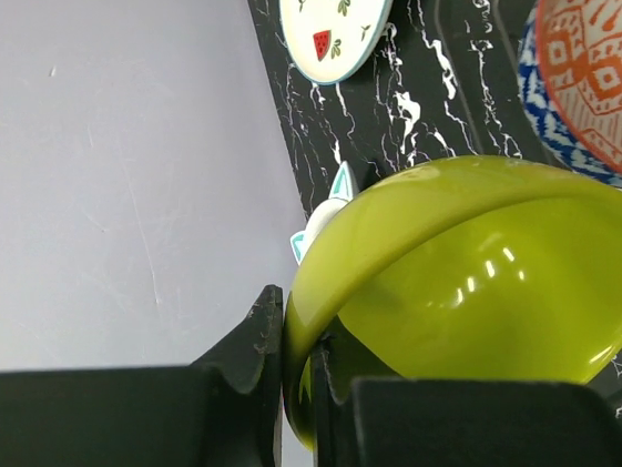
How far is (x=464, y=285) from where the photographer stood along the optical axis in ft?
0.572

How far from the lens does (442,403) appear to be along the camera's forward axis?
0.034m

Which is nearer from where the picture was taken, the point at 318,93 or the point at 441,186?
the point at 441,186

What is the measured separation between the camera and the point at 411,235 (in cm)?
9.4

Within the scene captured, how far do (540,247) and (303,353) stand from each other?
105 mm

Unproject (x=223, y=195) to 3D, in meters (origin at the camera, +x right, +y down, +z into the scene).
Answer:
(-0.118, -0.051, 0.584)

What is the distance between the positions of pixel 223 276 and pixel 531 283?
1.460 feet

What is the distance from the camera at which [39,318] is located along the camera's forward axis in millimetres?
457

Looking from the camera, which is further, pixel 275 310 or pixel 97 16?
pixel 97 16

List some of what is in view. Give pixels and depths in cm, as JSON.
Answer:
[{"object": "yellow-green bowl", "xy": [481, 294], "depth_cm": 17.2}, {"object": "small red-patterned bowl", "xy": [604, 73], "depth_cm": 21.6}]

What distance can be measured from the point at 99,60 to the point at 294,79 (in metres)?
0.249

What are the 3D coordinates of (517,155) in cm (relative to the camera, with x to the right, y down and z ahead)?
(15.3, -5.7, 32.1)

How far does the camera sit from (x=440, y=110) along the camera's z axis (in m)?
0.374

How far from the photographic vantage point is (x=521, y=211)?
15.5 cm

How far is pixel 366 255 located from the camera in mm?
98

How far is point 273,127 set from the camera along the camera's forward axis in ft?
2.072

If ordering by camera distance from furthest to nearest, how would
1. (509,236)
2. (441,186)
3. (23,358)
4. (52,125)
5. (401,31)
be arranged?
(52,125), (23,358), (401,31), (509,236), (441,186)

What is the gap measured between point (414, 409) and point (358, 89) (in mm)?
459
